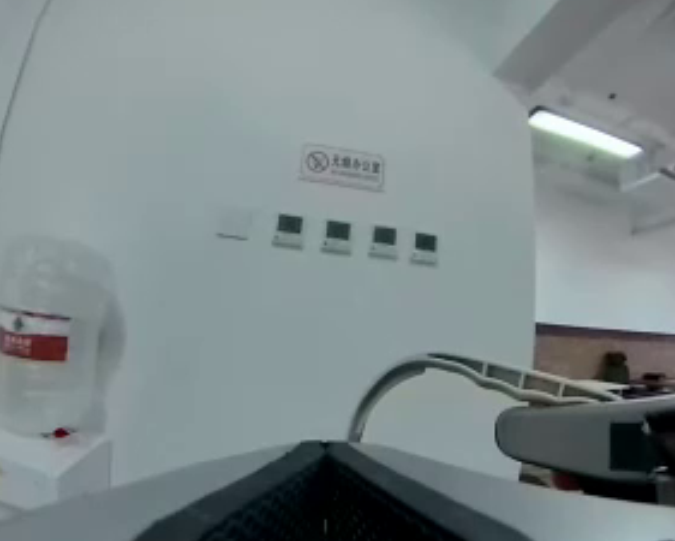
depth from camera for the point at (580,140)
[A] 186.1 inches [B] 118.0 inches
B
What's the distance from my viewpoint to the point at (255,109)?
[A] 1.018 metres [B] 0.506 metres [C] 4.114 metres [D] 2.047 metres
A
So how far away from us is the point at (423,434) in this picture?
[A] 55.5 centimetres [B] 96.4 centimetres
B
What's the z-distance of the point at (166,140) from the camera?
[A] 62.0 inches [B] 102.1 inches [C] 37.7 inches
C
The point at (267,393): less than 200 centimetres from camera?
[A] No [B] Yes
B
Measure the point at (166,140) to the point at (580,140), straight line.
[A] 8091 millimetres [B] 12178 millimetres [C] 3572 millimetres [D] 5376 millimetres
C
